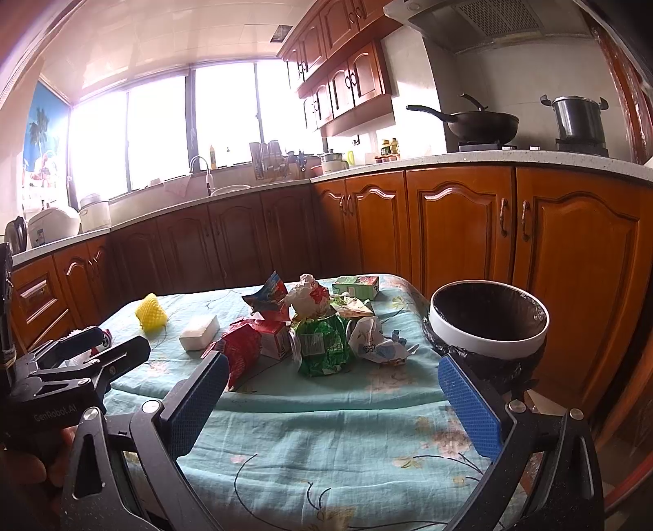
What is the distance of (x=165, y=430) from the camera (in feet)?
0.187

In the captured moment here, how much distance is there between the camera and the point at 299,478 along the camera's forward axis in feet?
0.526

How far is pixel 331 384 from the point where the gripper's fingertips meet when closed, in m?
0.163

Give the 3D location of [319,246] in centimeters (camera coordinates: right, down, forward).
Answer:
(-8.4, -22.9, 171.3)

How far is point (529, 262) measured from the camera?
0.537 meters

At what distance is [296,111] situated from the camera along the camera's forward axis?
6.523 feet

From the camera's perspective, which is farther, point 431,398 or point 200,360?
point 200,360

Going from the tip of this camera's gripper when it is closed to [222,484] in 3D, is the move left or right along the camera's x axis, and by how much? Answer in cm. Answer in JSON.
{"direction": "left", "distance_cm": 9.5}

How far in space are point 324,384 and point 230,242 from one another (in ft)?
4.535

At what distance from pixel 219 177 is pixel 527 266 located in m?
1.952

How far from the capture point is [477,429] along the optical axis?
0.066m

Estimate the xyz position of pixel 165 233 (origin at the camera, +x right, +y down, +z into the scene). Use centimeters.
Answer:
(-99.1, -28.0, 124.5)

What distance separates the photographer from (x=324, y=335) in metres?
0.303

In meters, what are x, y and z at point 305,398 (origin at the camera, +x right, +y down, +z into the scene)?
(-0.028, 0.126, 0.249)

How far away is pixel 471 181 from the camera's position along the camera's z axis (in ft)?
2.060

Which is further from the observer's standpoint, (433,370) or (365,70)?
(365,70)

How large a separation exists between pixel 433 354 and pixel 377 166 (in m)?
0.889

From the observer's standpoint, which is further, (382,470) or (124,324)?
(124,324)

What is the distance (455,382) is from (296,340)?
216 mm

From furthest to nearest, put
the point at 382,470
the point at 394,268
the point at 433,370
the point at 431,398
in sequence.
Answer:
the point at 394,268 > the point at 433,370 > the point at 431,398 > the point at 382,470

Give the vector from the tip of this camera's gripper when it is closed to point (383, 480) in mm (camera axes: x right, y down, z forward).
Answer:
(40, 122, 21)

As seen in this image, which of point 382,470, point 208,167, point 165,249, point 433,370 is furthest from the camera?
point 208,167

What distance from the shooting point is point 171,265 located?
4.310 feet

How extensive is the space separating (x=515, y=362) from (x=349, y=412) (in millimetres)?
208

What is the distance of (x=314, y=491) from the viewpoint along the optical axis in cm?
14.8

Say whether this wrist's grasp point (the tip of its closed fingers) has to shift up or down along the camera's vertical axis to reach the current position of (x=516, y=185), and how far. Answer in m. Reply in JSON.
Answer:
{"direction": "up", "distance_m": 0.293}

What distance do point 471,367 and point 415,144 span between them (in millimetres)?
1186
